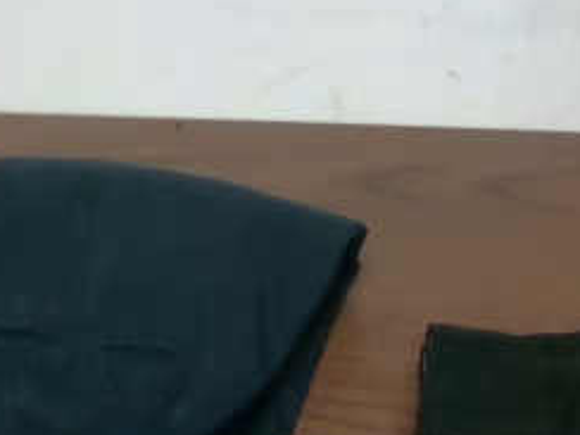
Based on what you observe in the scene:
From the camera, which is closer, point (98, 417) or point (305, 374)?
point (98, 417)

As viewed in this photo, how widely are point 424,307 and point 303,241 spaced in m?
0.08

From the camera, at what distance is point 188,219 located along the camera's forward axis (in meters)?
0.39

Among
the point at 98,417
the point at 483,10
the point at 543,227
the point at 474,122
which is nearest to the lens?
the point at 98,417

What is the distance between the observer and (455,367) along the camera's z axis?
34.3 centimetres

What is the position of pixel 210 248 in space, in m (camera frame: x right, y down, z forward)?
(-0.036, 0.015, 0.369)

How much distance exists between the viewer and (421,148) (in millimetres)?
571

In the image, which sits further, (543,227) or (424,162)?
(424,162)

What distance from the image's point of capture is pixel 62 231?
0.38 meters

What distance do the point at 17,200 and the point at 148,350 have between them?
130 millimetres

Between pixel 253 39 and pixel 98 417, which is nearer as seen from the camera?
pixel 98 417

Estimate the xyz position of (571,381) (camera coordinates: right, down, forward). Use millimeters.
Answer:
(125, 73, 329)

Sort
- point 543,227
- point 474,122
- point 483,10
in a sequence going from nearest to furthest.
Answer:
point 543,227 → point 483,10 → point 474,122

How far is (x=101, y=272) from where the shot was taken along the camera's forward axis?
35.7 centimetres

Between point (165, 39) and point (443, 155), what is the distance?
0.22 meters

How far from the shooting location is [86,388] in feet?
0.99

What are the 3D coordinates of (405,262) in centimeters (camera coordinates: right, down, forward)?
(6.7, 2.6, 44.0)

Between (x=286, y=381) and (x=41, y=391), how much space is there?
101 millimetres

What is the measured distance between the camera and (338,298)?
40.4cm

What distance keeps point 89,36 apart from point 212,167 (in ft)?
0.48

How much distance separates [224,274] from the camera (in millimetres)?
354

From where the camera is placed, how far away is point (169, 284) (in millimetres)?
349
